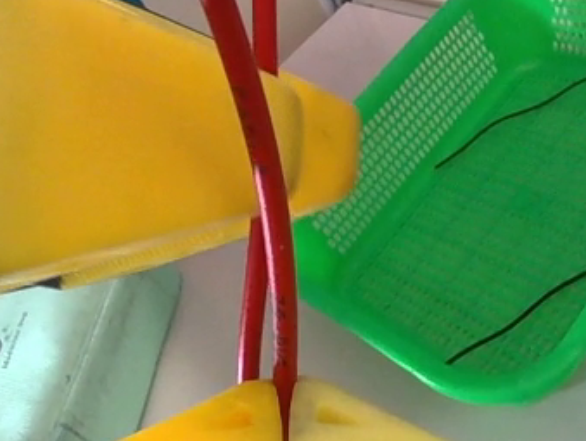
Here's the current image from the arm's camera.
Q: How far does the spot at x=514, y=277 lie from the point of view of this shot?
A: Looking through the camera, the spot at x=514, y=277 is about 517 millimetres away.
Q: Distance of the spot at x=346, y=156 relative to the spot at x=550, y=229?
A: The estimated distance from the spot at x=346, y=156 to the spot at x=550, y=229 is 462 millimetres.
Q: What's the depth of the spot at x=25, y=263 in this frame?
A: The range from the camera to the spot at x=25, y=263 is 69 millimetres.
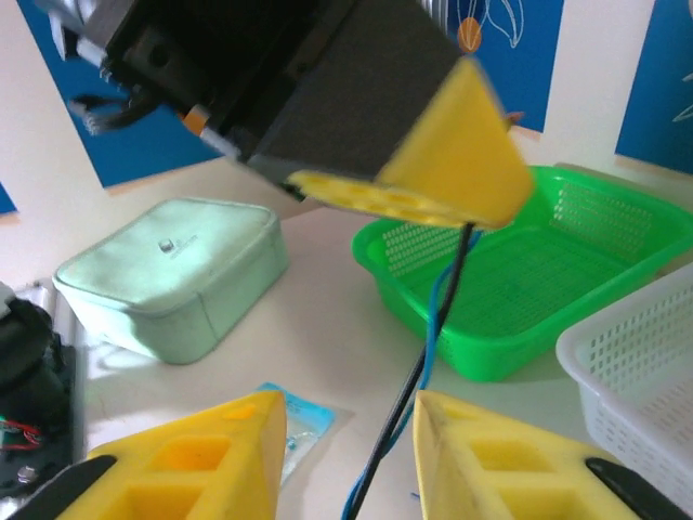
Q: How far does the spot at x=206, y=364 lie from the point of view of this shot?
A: Looking through the camera, the spot at x=206, y=364 is about 518 millimetres away.
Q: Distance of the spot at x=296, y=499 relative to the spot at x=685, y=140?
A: The estimated distance from the spot at x=296, y=499 to the spot at x=685, y=140 is 599 millimetres.
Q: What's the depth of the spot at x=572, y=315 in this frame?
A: The range from the camera to the spot at x=572, y=315 is 393 millimetres.
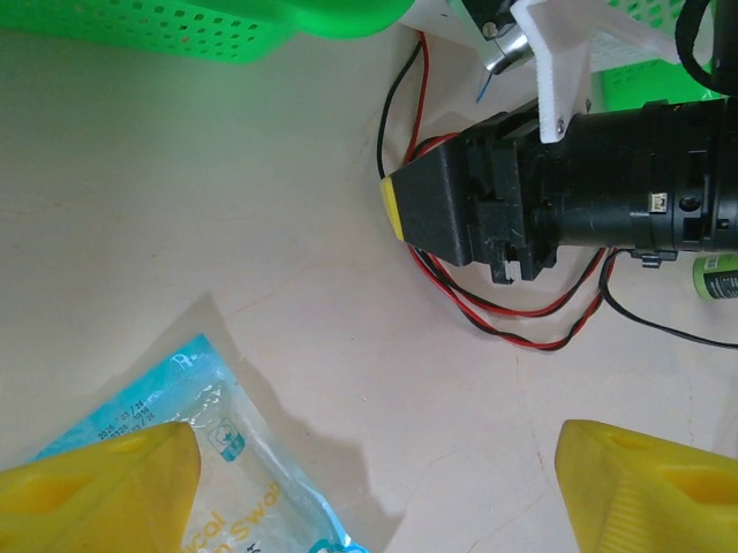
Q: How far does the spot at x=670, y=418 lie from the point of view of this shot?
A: Looking through the camera, the spot at x=670, y=418 is about 441 millimetres away.
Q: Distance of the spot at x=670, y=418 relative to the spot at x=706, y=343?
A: The estimated distance from the spot at x=670, y=418 to the spot at x=706, y=343 is 119 millimetres.
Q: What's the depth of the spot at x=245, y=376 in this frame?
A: The range from the camera to the spot at x=245, y=376 is 224 millimetres.
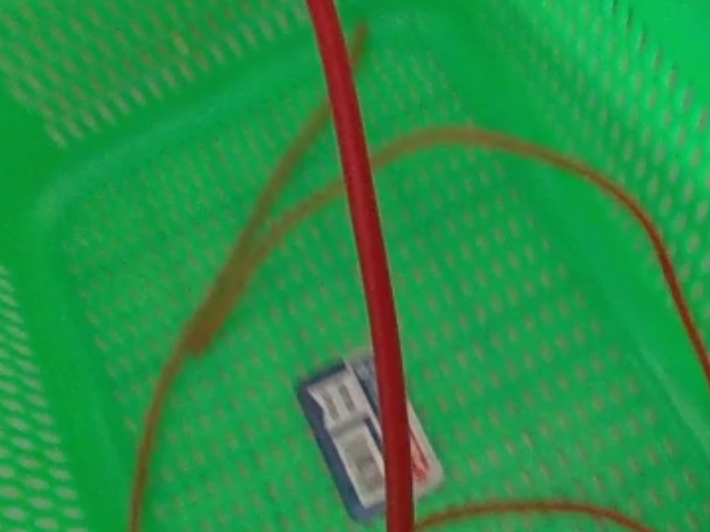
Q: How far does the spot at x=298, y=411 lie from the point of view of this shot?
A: Looking through the camera, the spot at x=298, y=411 is about 271 millimetres away.
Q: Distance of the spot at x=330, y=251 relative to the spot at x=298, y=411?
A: The estimated distance from the spot at x=330, y=251 to the spot at x=298, y=411 is 61 millimetres.
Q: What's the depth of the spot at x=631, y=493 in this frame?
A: The range from the camera to the spot at x=631, y=493 is 238 millimetres.
